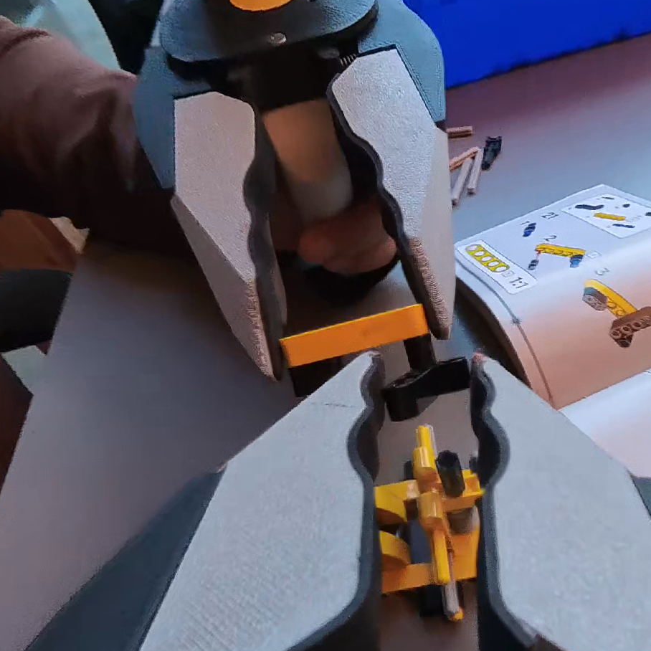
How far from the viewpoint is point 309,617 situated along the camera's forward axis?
6.7 cm

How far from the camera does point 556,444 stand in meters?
0.094

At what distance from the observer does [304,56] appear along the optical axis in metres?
0.210

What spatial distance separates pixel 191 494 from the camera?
0.303 feet

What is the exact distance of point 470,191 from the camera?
32.9 centimetres

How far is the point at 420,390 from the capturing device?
0.144m

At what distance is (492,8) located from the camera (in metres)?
0.386
